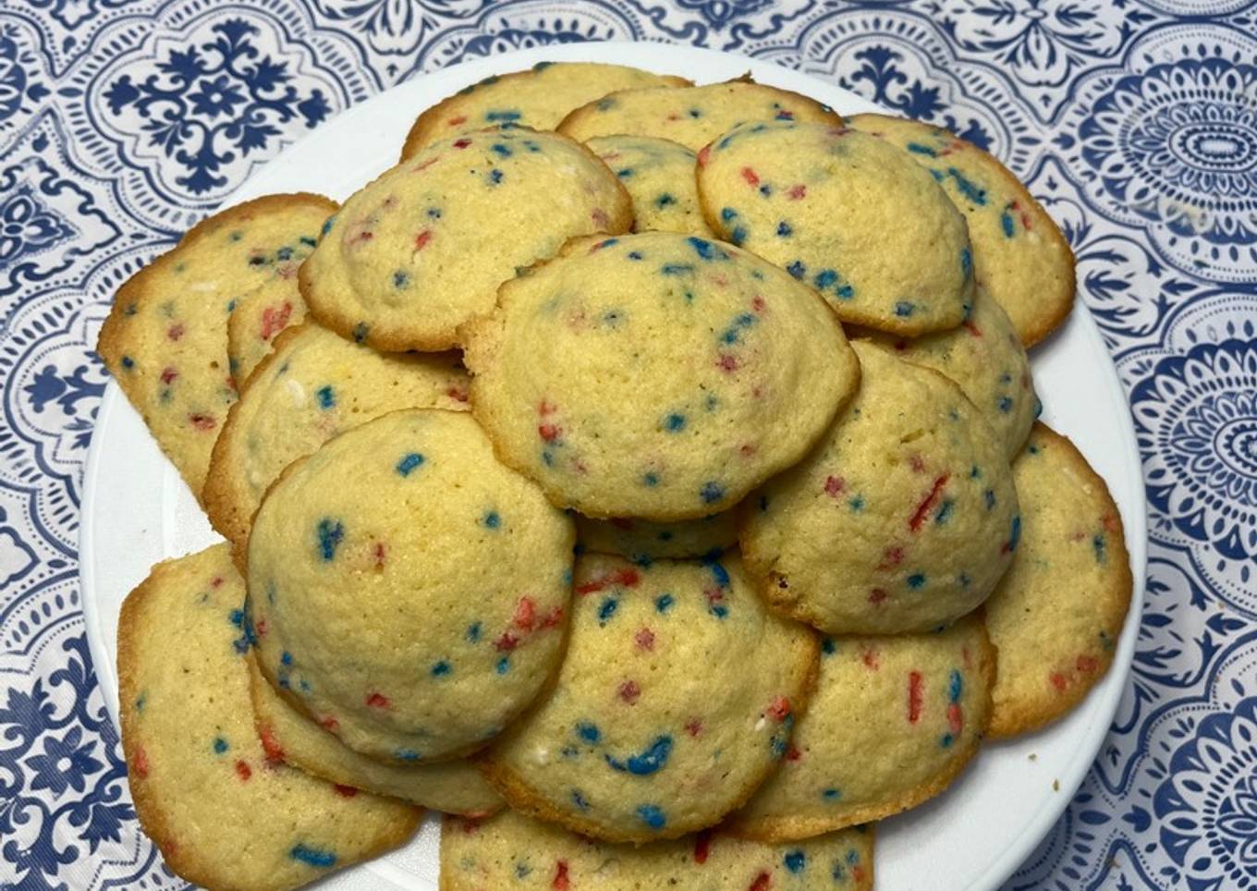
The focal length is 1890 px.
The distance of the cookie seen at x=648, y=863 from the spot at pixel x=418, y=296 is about 110 millimeters.
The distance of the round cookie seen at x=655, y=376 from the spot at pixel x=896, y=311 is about 56 millimeters.
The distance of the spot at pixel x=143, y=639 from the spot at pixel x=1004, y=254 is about 187 millimeters.
